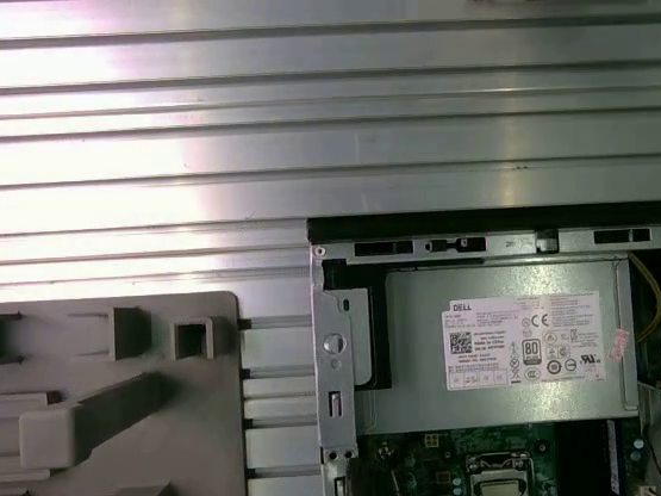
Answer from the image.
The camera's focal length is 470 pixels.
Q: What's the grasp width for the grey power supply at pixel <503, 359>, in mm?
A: approx. 77 millimeters
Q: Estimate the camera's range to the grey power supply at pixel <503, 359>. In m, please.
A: approx. 0.225 meters
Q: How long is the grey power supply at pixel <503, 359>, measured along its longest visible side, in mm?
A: approx. 110 millimeters
